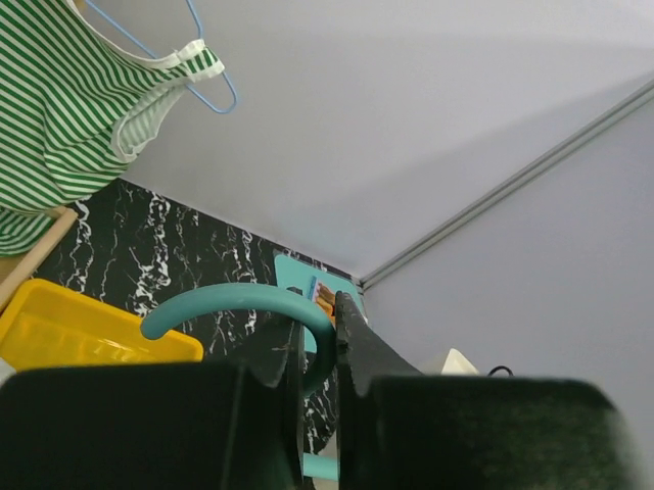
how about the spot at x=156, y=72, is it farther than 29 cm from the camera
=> yes
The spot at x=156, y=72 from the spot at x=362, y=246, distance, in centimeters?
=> ~78.8 cm
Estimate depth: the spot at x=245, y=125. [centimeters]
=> ~73.1 cm
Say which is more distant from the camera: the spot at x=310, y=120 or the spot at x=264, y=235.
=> the spot at x=264, y=235
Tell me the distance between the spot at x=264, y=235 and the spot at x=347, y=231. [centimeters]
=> ~21.9 cm
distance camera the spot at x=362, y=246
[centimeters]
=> ~111.5 cm
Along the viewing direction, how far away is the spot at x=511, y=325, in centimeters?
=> ~91.5 cm
